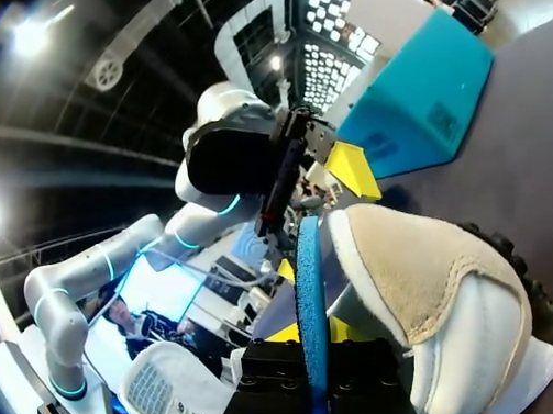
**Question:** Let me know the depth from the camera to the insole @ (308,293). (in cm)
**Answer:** Roughly 7.4cm

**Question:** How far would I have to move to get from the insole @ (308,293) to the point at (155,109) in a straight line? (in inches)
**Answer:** Roughly 227.1in

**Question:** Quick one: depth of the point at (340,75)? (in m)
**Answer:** Roughly 5.911m

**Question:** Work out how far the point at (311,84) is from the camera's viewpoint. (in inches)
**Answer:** Roughly 258.9in

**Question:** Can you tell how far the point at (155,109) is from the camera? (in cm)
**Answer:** Roughly 450.3cm

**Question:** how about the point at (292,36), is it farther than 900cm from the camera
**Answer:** No

